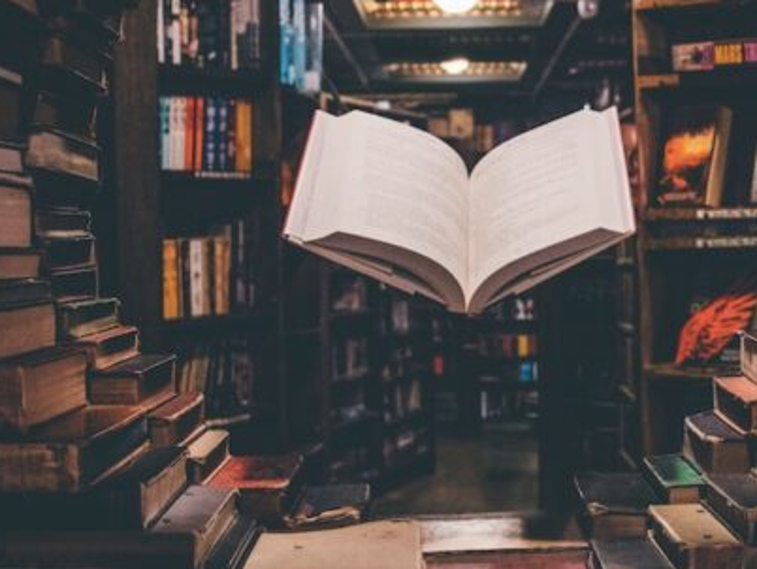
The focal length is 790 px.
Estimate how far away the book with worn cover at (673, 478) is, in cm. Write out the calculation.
Endpoints: (647, 478), (702, 478)
Actual span ~ 7.8 cm
Apparent span = 702 - 647 = 55 px
Depth = focal length * actual span / apparent span = 790 * 7.8 / 55 = 112.0 cm
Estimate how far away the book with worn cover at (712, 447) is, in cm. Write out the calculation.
Endpoints: (682, 443), (748, 443)
Actual span ~ 9.0 cm
Apparent span = 748 - 682 = 66 px
Depth = focal length * actual span / apparent span = 790 * 9.0 / 66 = 107.7 cm
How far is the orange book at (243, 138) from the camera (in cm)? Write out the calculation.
Endpoints: (243, 100), (244, 175)
Actual span ~ 26.6 cm
Apparent span = sqrt((244 - 243)**2 + (175 - 100)**2) = 75 px
Depth = focal length * actual span / apparent span = 790 * 26.6 / 75 = 280.2 cm
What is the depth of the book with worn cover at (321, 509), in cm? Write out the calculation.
Endpoints: (284, 516), (368, 509)
Actual span ~ 11.9 cm
Apparent span = sqrt((368 - 284)**2 + (516 - 509)**2) = 84 px
Depth = focal length * actual span / apparent span = 790 * 11.9 / 84 = 111.9 cm
